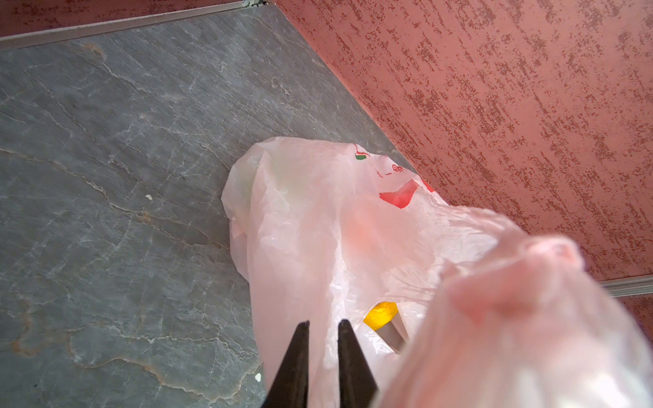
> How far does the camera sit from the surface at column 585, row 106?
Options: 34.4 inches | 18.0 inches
18.0 inches
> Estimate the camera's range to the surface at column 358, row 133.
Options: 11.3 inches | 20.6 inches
20.6 inches
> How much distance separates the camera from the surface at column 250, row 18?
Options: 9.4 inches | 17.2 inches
17.2 inches
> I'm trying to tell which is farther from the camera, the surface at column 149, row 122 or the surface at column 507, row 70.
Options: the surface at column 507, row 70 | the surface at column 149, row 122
the surface at column 507, row 70
